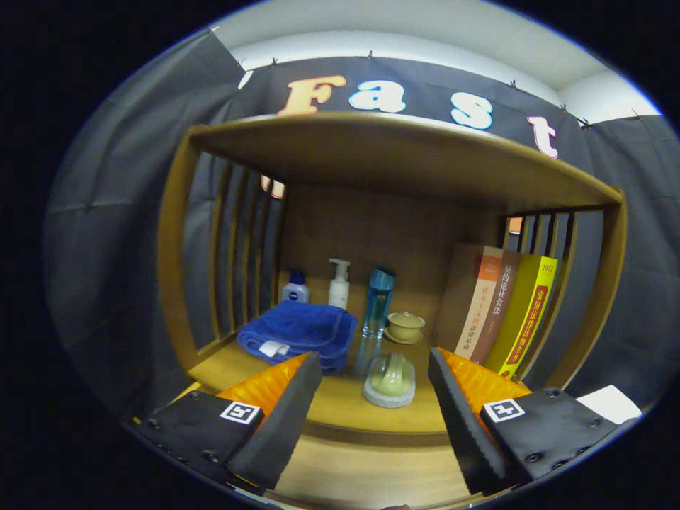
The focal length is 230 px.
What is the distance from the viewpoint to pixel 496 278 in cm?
33.6

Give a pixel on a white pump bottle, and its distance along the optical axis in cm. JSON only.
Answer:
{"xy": [338, 283], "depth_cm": 53.7}

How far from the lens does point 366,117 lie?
0.197 metres

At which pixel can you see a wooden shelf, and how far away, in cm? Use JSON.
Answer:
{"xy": [401, 159], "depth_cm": 29.1}

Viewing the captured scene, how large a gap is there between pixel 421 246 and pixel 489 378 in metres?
0.478

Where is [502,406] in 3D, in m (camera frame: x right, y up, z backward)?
(0.058, -0.066, -0.052)

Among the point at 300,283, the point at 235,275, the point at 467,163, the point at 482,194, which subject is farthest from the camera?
the point at 300,283

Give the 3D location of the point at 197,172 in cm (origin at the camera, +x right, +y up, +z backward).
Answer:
(-66.1, 43.0, -84.7)

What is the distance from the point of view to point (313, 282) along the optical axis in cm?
58.9

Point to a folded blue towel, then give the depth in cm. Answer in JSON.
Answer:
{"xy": [298, 333], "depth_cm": 37.6}

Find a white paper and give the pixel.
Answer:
(610,404)

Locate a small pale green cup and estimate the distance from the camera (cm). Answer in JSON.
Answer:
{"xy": [389, 377], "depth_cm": 28.7}

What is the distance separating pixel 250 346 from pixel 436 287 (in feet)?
1.462

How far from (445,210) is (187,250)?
0.986m

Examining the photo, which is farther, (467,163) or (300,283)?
(300,283)

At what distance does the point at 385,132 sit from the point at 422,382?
1.437 feet

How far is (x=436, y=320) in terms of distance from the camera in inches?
20.85

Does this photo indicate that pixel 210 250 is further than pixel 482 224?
No

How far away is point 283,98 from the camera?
2.957ft

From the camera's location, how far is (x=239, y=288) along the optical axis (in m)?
0.442

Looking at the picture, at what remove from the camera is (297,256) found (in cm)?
59.2

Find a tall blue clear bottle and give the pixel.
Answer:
(377, 300)

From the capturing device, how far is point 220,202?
34.4 centimetres
